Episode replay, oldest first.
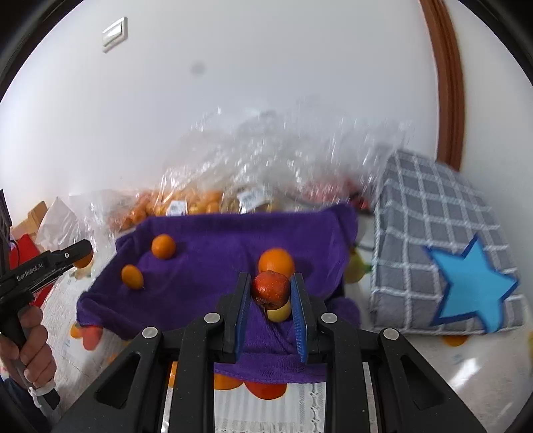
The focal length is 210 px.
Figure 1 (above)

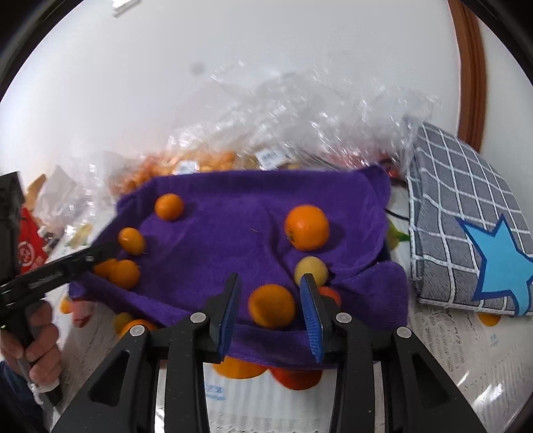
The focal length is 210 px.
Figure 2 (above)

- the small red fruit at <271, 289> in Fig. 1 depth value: 11.0 cm
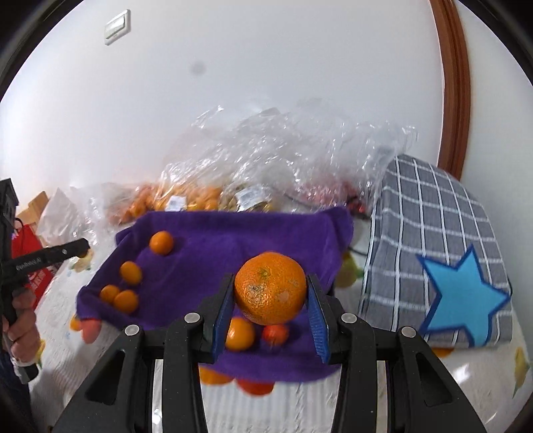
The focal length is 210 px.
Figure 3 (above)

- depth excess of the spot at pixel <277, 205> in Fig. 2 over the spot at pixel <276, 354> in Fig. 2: 14.5 cm
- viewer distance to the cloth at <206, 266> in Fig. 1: 26.8 cm
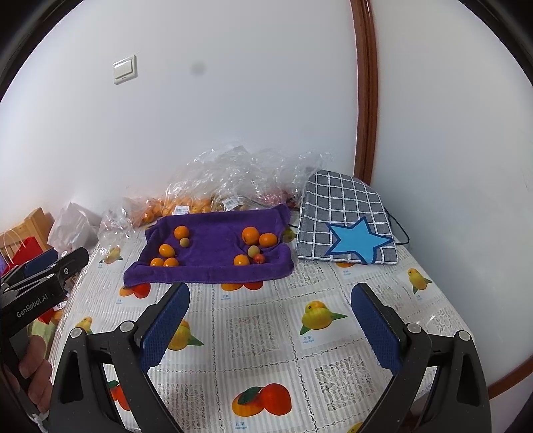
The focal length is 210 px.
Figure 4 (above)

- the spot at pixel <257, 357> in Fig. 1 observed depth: 13.3 cm
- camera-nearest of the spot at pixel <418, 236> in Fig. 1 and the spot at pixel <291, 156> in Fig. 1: the spot at pixel <418, 236> in Fig. 1
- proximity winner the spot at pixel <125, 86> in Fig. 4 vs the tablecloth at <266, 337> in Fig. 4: the tablecloth at <266, 337> in Fig. 4
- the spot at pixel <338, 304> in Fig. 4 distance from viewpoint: 34.0 cm
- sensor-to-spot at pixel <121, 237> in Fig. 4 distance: 49.8 cm
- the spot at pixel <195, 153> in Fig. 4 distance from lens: 61.3 cm
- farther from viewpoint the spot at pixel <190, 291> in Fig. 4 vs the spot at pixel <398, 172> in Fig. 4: the spot at pixel <398, 172> in Fig. 4
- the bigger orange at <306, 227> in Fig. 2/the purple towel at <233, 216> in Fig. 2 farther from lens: the purple towel
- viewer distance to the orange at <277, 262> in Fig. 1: 21.0 cm
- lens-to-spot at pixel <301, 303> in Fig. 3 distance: 10.2 cm
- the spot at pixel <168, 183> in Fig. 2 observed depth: 29.9 cm
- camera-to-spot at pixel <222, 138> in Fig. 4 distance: 60.6 cm
